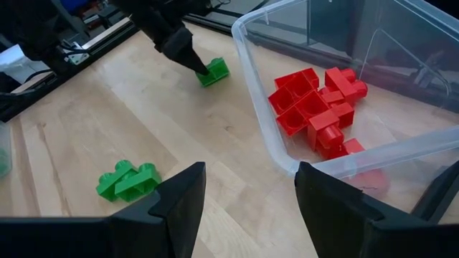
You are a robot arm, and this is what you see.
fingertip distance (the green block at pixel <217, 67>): 15.5 in
